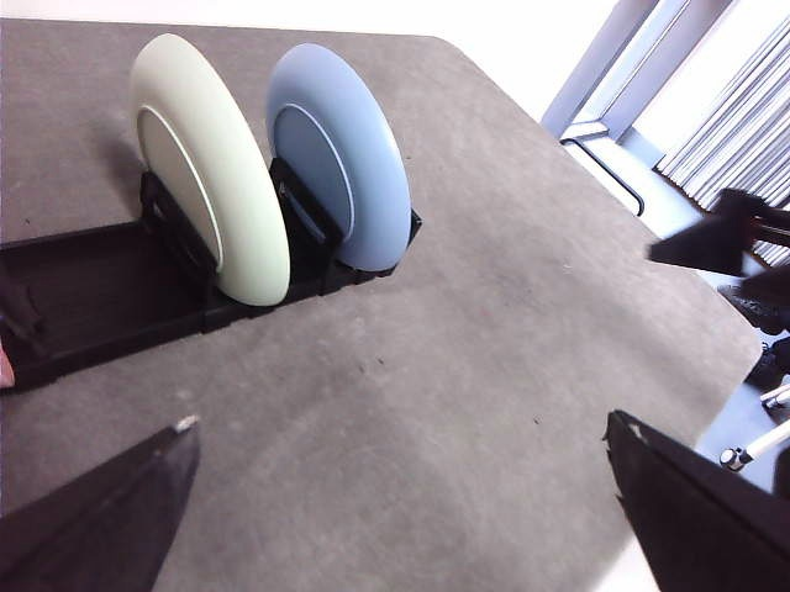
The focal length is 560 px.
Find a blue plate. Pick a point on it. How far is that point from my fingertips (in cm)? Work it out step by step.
Where the fingertips would meet: pixel (409, 431), depth ≈ 12.3 cm
Blue plate: pixel (340, 153), depth ≈ 41.2 cm
Ahead = object depth - fingertip depth = 41.2 - 12.3 = 28.9 cm
Right of the fingertips ≈ -4.8 cm
Down from the fingertips ≈ -13.5 cm
Straight-line distance = sqrt(ahead^2 + right^2 + down^2) = sqrt(28.9^2 + (-4.8)^2 + (-13.5)^2) = 32.3 cm
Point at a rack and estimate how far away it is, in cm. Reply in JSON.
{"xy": [87, 290], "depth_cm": 42.8}
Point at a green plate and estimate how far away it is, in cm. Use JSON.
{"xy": [211, 167], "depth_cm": 33.2}
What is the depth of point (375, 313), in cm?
54.8
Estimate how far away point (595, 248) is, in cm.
81.9
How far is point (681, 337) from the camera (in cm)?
76.2
